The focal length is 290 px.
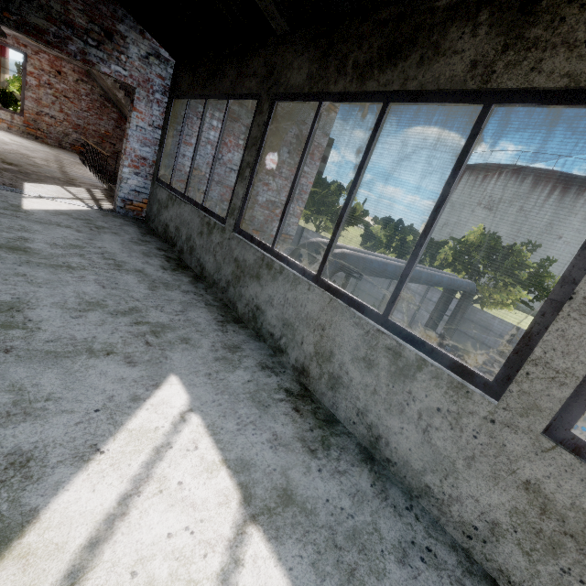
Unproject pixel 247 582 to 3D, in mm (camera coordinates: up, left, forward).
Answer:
(-1146, 179, 1158)

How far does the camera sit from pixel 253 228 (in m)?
7.73

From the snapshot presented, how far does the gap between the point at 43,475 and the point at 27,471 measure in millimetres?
67

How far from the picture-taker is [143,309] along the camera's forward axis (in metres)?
2.78

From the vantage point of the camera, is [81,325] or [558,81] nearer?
[558,81]

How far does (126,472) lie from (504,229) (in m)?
87.5

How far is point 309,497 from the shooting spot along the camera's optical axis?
1585 millimetres

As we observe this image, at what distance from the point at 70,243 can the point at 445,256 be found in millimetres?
24422

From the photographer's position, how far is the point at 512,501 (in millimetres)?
1482

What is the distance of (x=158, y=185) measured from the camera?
5.49m

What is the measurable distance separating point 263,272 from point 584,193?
8801cm

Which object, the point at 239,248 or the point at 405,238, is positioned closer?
the point at 239,248

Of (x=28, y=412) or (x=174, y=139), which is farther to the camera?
(x=174, y=139)

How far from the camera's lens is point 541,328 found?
145 centimetres

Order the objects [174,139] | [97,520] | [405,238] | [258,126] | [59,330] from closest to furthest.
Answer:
[97,520] → [59,330] → [258,126] → [174,139] → [405,238]

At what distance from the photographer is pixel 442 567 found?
1485mm

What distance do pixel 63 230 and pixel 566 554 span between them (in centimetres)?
544

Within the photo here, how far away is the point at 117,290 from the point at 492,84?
132 inches

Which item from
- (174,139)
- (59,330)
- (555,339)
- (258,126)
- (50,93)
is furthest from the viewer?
(50,93)

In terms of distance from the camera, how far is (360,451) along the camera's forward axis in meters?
2.04

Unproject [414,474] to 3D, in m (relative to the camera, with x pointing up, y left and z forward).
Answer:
(-1.14, -0.76, 1.84)

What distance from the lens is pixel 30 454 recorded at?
4.30ft

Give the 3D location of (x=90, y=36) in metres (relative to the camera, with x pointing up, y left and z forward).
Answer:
(3.89, 3.07, 4.44)
